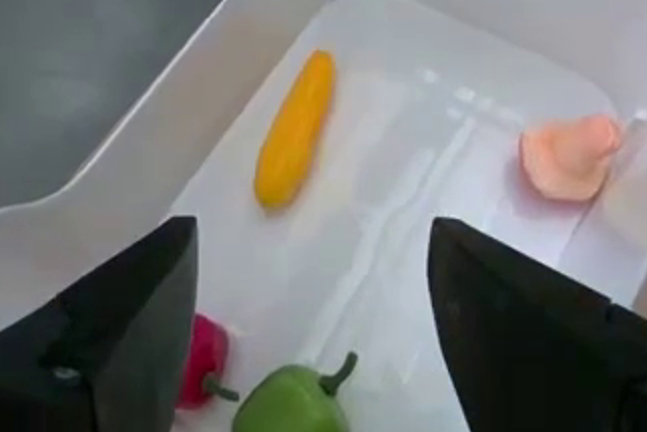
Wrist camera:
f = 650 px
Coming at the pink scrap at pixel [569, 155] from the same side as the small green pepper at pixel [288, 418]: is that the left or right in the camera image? left
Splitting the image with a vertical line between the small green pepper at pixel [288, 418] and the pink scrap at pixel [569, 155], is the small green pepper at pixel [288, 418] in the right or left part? left
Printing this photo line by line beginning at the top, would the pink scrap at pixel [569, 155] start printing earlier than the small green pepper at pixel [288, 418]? yes
